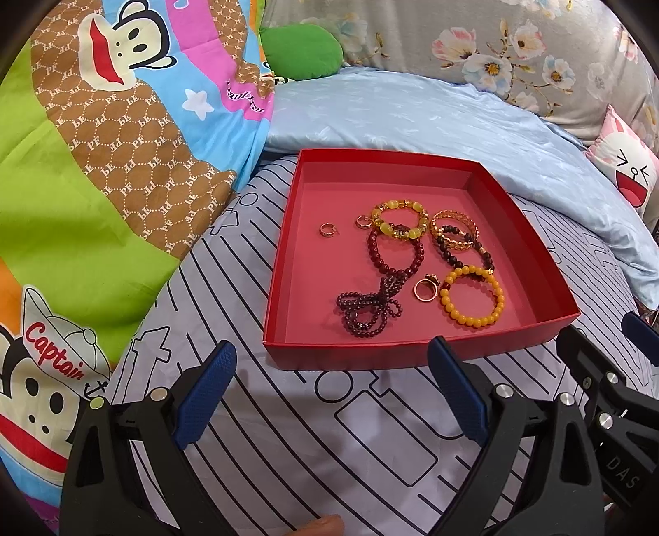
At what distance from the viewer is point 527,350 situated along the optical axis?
16.3 centimetres

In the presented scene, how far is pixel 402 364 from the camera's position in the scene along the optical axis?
15.7 cm

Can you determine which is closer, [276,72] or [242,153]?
[242,153]

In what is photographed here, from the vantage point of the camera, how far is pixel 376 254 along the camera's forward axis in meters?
0.23

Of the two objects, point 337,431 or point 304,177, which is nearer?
point 337,431

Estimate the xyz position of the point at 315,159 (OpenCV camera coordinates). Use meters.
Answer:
(-0.017, -0.132, 0.289)

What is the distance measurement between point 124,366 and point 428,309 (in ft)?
0.88

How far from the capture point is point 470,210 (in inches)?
11.11

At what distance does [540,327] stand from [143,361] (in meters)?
0.31

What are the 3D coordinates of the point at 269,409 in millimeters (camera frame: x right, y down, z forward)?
(-41, 95, 148)

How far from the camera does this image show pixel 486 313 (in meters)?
0.19

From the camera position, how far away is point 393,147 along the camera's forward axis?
0.32 meters

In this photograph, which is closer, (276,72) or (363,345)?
(363,345)

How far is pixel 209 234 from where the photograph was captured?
0.847ft

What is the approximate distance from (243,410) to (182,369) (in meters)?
0.06

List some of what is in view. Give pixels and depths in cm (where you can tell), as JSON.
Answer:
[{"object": "dark looped bead strand", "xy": [367, 311]}, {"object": "orange bead bracelet", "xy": [472, 301]}, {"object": "shallow red cardboard tray", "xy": [297, 256], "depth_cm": 23.3}, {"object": "small hoop", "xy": [328, 229]}, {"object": "striped sheet", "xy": [288, 433], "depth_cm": 13.8}, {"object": "gold ring", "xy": [424, 288]}]

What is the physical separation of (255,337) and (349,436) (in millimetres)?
99

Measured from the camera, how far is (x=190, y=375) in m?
0.08
